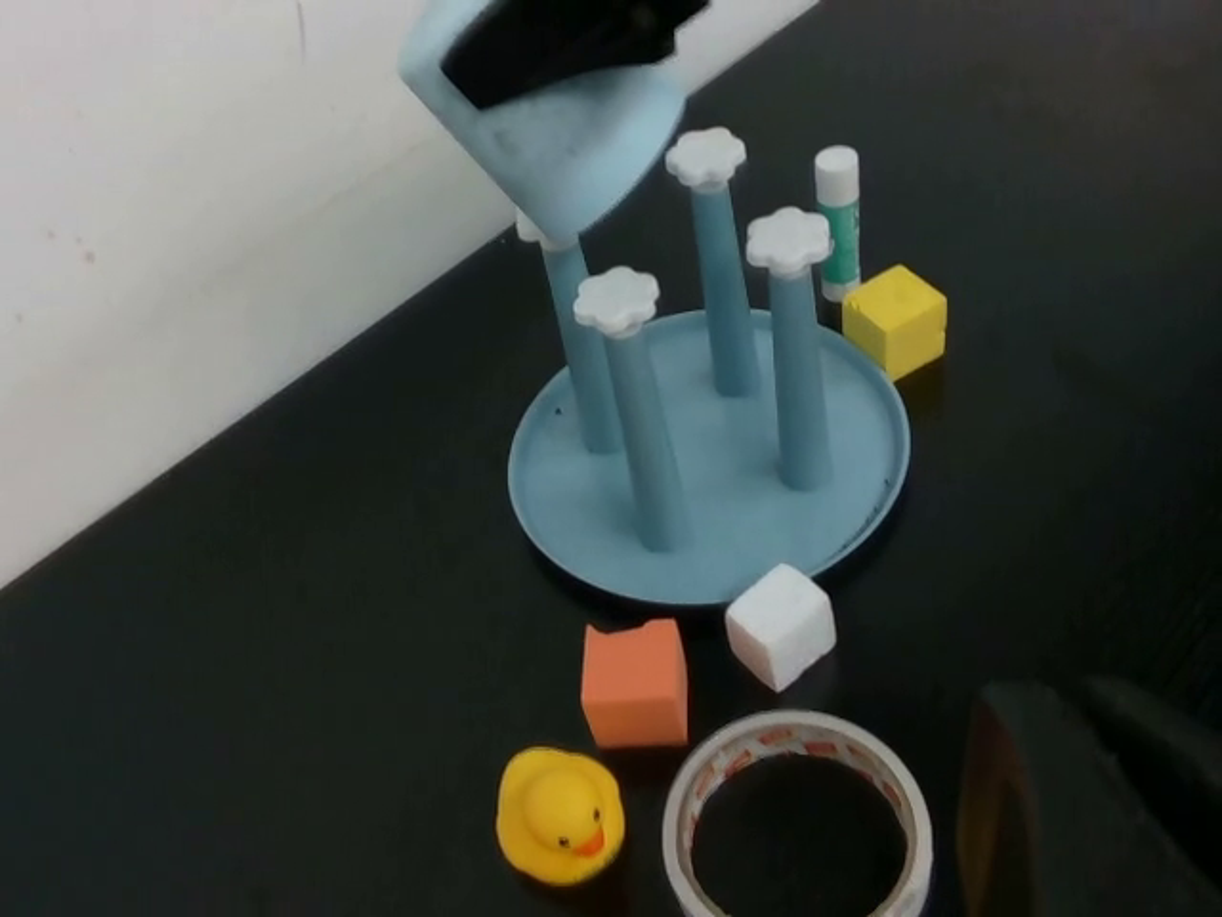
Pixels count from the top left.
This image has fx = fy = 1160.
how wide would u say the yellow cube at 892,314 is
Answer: Just about 5.3 centimeters.
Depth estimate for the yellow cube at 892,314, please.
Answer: That's 57.1 centimeters.
